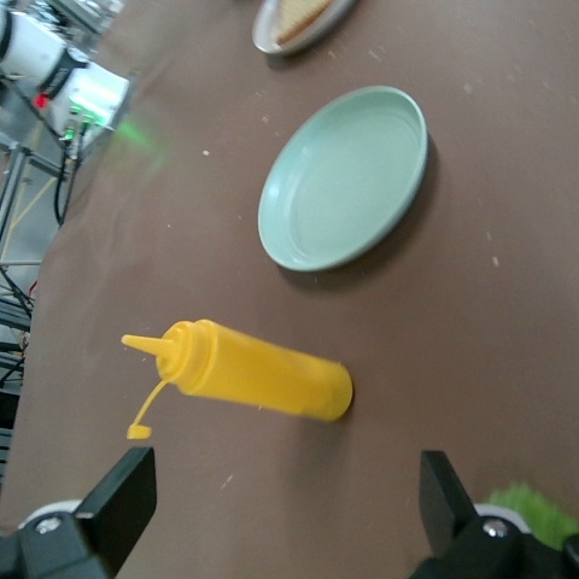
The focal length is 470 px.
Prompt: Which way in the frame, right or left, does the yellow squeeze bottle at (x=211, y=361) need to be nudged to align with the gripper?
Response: Right

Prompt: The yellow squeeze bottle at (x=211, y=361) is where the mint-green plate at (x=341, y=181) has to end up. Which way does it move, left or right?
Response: Left

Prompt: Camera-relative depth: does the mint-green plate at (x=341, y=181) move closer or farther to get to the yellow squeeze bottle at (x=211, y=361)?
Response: Closer

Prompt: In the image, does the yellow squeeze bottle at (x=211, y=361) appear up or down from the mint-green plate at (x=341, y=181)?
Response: Down

